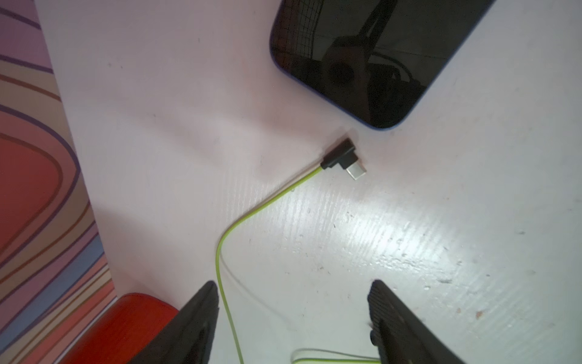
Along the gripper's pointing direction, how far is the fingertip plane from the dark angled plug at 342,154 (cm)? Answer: 3.9 centimeters.
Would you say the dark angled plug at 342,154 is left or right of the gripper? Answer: Right.
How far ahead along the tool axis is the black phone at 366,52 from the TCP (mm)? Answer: 35 millimeters.
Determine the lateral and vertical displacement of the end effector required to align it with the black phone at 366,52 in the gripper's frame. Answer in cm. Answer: Right by 3.1 centimeters / up by 9.4 centimeters.
